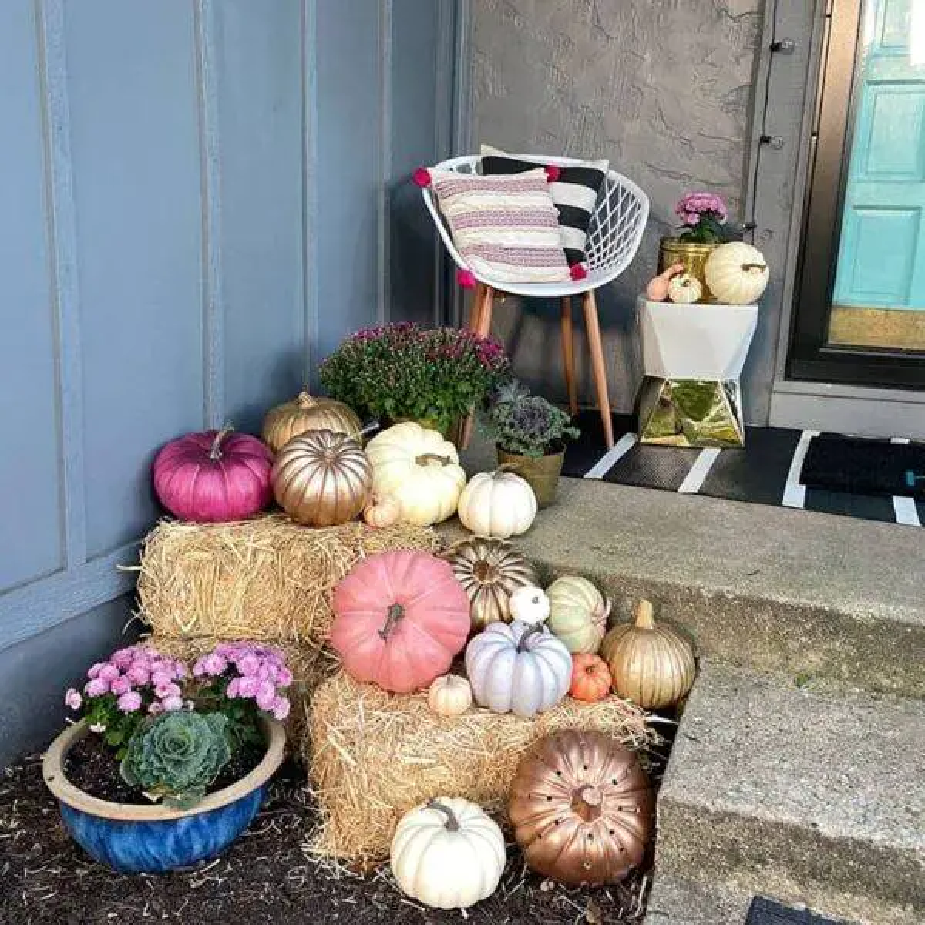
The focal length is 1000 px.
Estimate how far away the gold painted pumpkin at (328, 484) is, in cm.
224.8
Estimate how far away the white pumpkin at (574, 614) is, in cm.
213.9
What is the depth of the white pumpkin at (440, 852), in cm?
172.1
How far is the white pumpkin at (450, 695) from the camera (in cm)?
192.7
